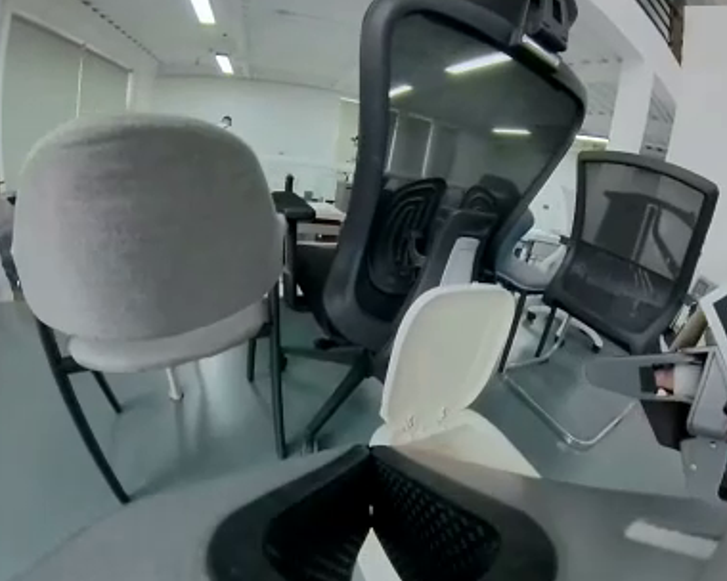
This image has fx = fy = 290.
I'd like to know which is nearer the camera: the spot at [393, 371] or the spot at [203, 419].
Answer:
spot at [393, 371]
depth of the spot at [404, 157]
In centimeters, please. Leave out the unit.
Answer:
47.4
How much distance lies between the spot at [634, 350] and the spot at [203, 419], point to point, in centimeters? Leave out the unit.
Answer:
139.1
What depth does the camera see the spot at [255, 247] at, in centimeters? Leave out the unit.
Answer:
39.3
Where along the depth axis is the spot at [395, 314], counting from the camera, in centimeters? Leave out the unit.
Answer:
62.3
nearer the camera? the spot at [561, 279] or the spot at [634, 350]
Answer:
spot at [634, 350]
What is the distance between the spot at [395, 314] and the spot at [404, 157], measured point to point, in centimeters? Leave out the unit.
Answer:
31.8
